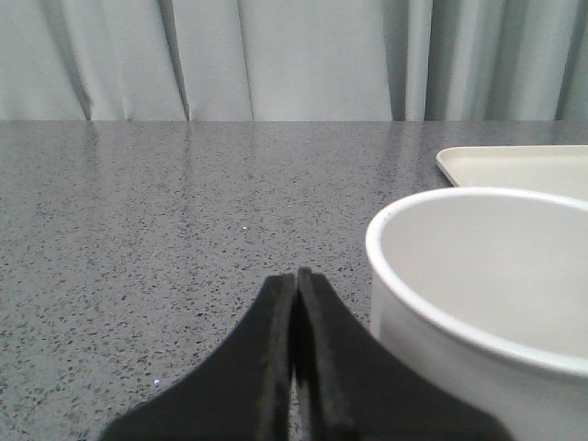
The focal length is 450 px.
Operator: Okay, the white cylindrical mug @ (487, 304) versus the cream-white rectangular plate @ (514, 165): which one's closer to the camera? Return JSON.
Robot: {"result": "white cylindrical mug"}
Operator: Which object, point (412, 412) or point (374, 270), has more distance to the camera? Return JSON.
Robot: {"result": "point (374, 270)"}
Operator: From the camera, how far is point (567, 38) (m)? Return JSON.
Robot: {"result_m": 0.565}
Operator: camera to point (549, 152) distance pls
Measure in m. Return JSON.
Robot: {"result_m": 0.445}
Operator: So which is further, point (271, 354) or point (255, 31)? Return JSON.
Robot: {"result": "point (255, 31)"}
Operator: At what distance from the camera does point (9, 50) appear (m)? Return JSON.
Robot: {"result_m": 0.573}
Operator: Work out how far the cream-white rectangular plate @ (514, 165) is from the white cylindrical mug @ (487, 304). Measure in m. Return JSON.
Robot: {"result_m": 0.299}
